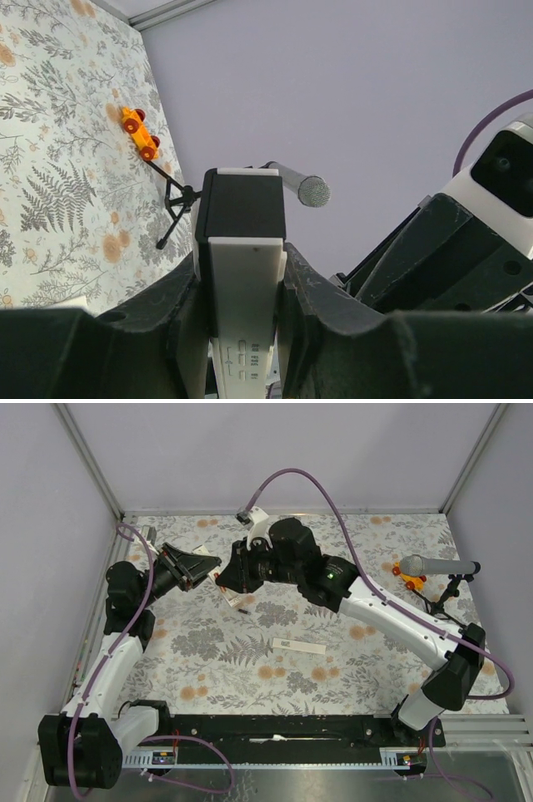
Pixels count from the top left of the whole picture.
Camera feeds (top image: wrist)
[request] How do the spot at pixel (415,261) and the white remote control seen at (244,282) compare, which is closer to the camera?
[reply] The white remote control seen at (244,282).
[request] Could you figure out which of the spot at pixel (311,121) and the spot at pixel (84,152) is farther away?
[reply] The spot at pixel (311,121).
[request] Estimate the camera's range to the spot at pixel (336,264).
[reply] 90.8 centimeters.
